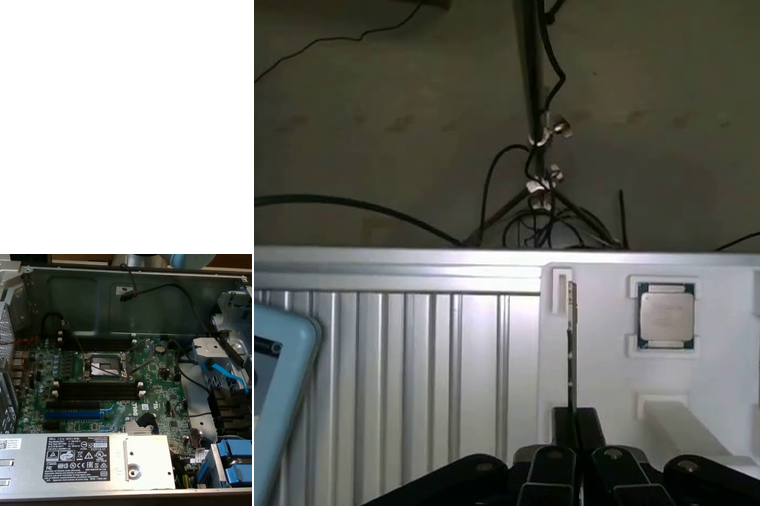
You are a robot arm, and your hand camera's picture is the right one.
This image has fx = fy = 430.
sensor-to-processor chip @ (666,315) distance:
32.4cm
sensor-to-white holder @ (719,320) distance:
33.3cm
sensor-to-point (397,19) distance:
128.8cm
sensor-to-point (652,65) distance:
121.8cm
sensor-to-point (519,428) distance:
35.3cm
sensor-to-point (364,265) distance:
37.0cm
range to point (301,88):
129.5cm
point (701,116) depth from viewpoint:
119.3cm
